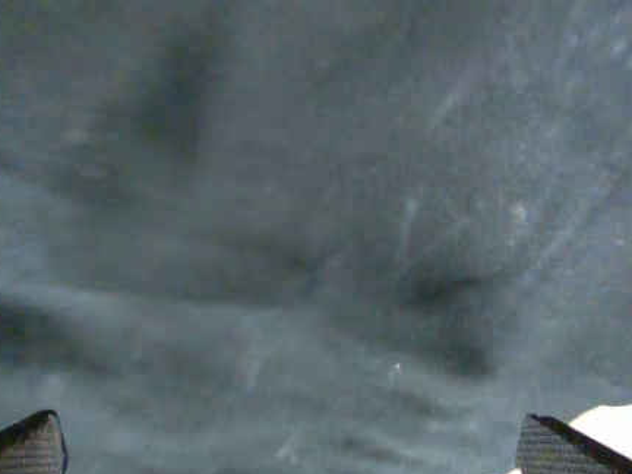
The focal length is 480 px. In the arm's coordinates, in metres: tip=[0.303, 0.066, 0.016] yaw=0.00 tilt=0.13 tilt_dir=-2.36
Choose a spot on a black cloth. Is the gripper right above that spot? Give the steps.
Black cloth: pixel (294, 233)
Where the gripper would land: (311, 340)
Gap right in the image: about -0.004 m
Gap up in the image: about 0.030 m
Image right, in the arm's axes = (cos(yaw), sin(yaw)) = (cos(0.00), sin(0.00)) = (1.000, 0.000)
Image up, in the arm's axes = (-sin(yaw), cos(yaw)) = (0.000, 1.000)
Move = gap right * image right + gap up * image up = -0.004 * (1.000, 0.000) + 0.030 * (0.000, 1.000) = (-0.004, 0.030) m
Target = tip + move = (0.303, 0.066) + (-0.004, 0.030) = (0.299, 0.096) m
Length of the move = sqrt((-0.004)^2 + 0.030^2) = 0.030 m
Lined up (within 0.02 m)? 0.030 >= 0.02, so no
